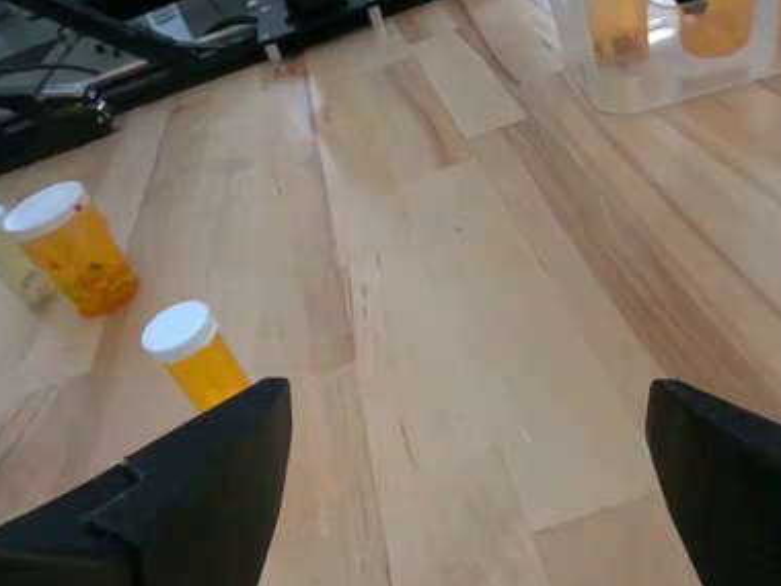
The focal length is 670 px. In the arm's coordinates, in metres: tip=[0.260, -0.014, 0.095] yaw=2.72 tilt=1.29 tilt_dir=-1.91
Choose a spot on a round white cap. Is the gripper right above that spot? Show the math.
Round white cap: pixel (179, 334)
Going straight down, the gripper lands: below the picture
Offset right in the picture ≈ -0.112 m
Offset up in the picture ≈ 0.104 m
Picture right, in the arm's axes = (cos(yaw), sin(yaw)) = (cos(2.72), sin(2.72)) = (-0.912, 0.409)
Picture up, in the arm's axes = (-sin(yaw), cos(yaw)) = (-0.409, -0.912)
Move = offset right * picture right + offset up * picture up = -0.112 * (-0.912, 0.409) + 0.104 * (-0.409, -0.912) = (0.060, -0.141) m
Target = tip + move = (0.260, -0.014) + (0.060, -0.141) = (0.320, -0.155) m
Length of the move = sqrt(0.060^2 + (-0.141)^2) = 0.153 m
Lined up (within 0.02 m)? 0.153 >= 0.02, so no
